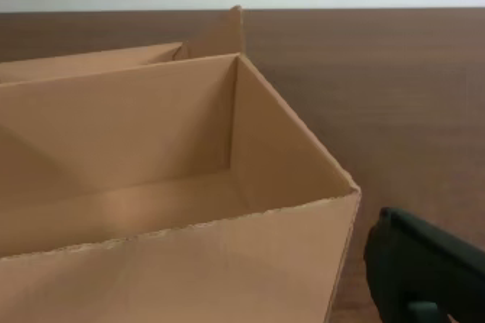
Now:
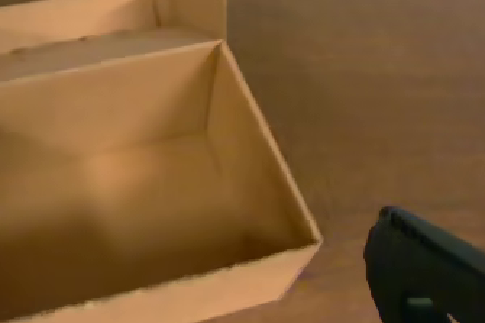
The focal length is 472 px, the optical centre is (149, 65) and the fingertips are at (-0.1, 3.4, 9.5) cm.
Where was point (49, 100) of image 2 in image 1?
[72, 106]
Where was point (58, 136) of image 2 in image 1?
[77, 157]
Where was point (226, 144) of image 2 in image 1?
[250, 167]
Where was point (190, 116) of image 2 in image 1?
[212, 151]
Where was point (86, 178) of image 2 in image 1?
[103, 212]
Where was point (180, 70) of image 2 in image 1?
[201, 83]
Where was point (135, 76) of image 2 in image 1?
[158, 85]
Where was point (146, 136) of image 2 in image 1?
[167, 170]
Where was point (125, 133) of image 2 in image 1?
[144, 164]
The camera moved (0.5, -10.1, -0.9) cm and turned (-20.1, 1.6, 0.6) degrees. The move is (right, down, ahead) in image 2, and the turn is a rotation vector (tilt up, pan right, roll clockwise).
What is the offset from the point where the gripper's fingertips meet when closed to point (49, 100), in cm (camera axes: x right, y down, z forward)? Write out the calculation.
In image 1: (72, 106)
Lens distortion: small
With the camera's turn undone = (72, 106) rotated by (20.1, -1.6, -0.6) degrees = (55, -62)
Shift in y = -62 - 100 = -162 px
Pixels from centre = -62 - 65 = -127 px
Depth = (focal length * move down - pixels from centre * move ahead) / shift = (472 * (-10.1) - (-127) * (-0.9)) / (-162) = (-4767.2 - 114.3) / (-162) = -4881.5 / (-162) = 30.1 cm
Right of the camera = (x - centre x) * depth / focal length = (49 - 149) * 30.1 / 472 = -6.4 cm
Down from the camera = (y - centre y) * depth / focal length = (100 - 65) * 30.1 / 472 = 2.2 cm
From the fingertips = (right, down, depth) - fingertips = (-6.4, 2.2, 30.1) - (-0.1, 3.4, 9.5) = (-6.3, -1.2, 20.6) cm
Between the fingers? no
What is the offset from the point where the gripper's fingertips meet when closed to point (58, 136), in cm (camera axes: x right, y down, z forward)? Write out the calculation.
In image 1: (77, 157)
Lens distortion: small
With the camera's turn undone = (77, 157) rotated by (20.1, -1.6, -0.6) degrees = (64, -9)
Shift in y = -9 - 136 = -145 px
Pixels from centre = -9 - 65 = -74 px
Depth = (focal length * move down - pixels from centre * move ahead) / shift = (472 * (-10.1) - (-74) * (-0.9)) / (-145) = (-4767.2 - 66.6) / (-145) = -4833.8 / (-145) = 33.3 cm
Right of the camera = (x - centre x) * depth / focal length = (58 - 149) * 33.3 / 472 = -6.4 cm
Down from the camera = (y - centre y) * depth / focal length = (136 - 65) * 33.3 / 472 = 5.0 cm
From the fingertips = (right, down, depth) - fingertips = (-6.4, 5.0, 33.3) - (-0.1, 3.4, 9.5) = (-6.3, 1.6, 23.8) cm
Between the fingers? no
